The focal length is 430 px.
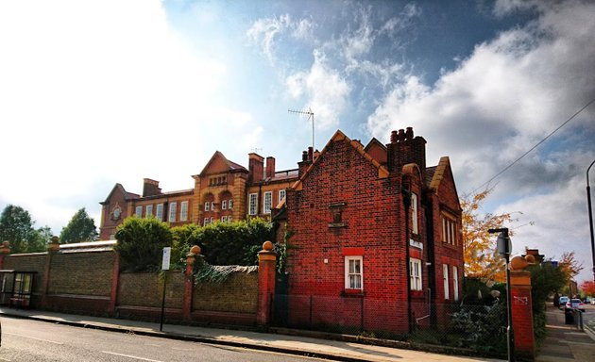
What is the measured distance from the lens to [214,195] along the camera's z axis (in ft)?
161

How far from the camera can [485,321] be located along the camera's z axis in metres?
14.9

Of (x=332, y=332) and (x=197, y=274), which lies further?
(x=197, y=274)

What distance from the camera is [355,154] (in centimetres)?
1850

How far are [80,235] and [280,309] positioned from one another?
232 ft

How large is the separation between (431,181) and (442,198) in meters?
1.27

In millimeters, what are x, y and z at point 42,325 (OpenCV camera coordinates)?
(-11181, 6345, 18812)

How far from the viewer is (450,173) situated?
81.6 ft

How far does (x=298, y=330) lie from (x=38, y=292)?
19618 millimetres

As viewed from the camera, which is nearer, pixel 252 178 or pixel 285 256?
pixel 285 256

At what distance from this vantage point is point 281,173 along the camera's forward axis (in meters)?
49.6

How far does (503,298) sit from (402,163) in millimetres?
7541

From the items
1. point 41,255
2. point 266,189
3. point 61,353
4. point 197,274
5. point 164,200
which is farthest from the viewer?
point 164,200

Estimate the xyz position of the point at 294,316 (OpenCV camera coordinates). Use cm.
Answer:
(-14, 566, 1794)

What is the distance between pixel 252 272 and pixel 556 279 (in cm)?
1712

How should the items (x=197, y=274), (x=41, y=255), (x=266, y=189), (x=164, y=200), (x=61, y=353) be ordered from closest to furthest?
(x=61, y=353) → (x=197, y=274) → (x=41, y=255) → (x=266, y=189) → (x=164, y=200)

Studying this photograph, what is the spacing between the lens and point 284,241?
19547mm

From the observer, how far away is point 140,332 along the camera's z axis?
1717 cm

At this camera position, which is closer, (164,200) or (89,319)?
(89,319)

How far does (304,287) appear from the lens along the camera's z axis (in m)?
18.6

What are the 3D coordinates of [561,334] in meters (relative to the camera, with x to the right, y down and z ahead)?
(14.14, 8.22, 23.03)

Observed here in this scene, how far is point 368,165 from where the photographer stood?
18047 millimetres

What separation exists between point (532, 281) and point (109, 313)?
73.1ft
